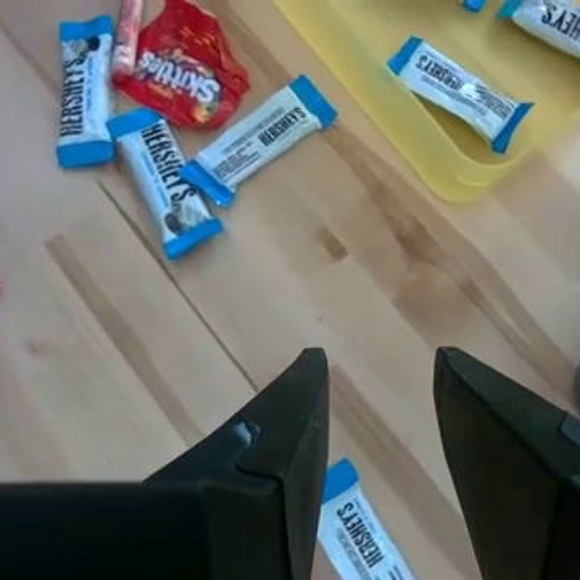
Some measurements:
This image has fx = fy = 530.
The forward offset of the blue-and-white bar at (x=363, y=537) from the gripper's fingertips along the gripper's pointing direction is 9.8 cm.
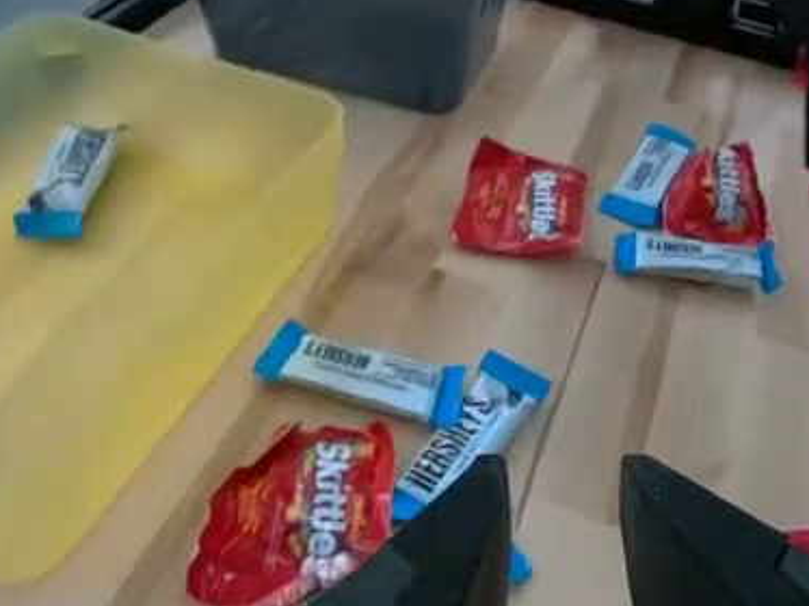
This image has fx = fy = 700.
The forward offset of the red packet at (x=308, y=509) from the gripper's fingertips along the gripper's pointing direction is 14.1 cm.
